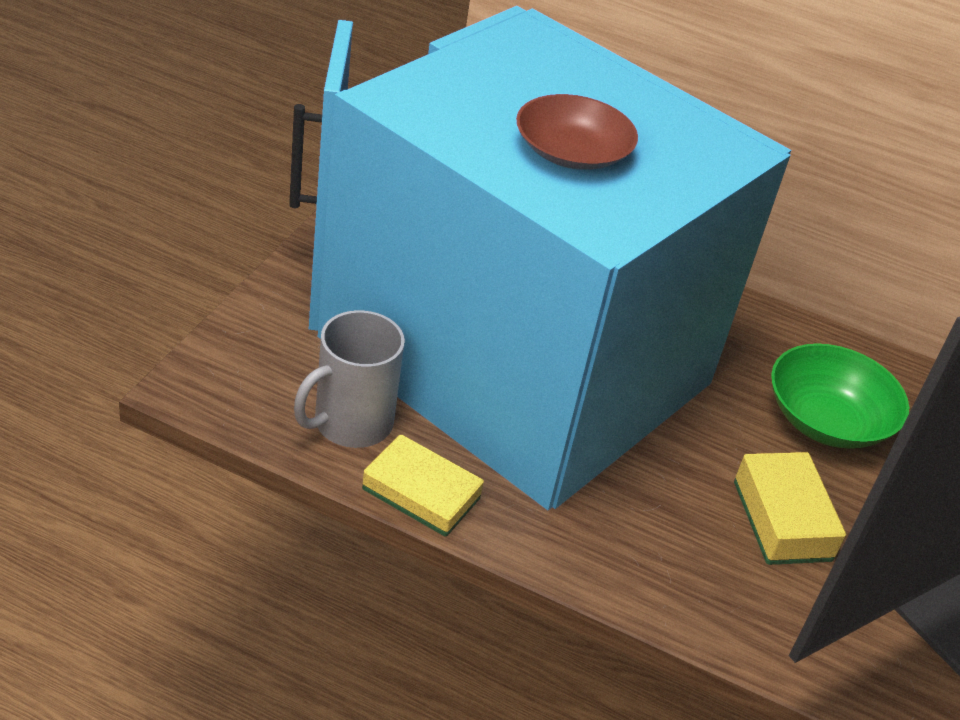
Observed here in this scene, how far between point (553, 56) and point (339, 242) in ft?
0.892

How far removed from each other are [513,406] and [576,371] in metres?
0.099

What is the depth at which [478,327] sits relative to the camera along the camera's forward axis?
1.186m

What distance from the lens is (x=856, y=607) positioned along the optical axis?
3.434 ft

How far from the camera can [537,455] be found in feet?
3.973

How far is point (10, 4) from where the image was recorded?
116.34 inches

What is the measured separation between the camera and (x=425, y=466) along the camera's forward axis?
122.2cm

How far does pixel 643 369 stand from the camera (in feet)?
3.991

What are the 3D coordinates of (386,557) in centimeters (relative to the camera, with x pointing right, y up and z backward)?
(-13.8, -29.1, -196.2)

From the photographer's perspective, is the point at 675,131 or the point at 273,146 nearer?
the point at 675,131

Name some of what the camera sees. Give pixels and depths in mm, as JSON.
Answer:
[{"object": "mug", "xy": [355, 388], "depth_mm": 1210}, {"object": "bowl", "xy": [838, 395], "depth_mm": 1404}]

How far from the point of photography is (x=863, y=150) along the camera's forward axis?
5.407 ft

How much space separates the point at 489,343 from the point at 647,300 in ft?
0.489

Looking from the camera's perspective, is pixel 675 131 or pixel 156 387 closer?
pixel 675 131

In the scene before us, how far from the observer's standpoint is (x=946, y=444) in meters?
0.925

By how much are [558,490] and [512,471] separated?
1.98 inches

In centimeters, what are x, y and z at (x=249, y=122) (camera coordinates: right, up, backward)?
(-47.4, 48.9, -274.3)

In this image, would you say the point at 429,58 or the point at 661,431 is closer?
the point at 429,58
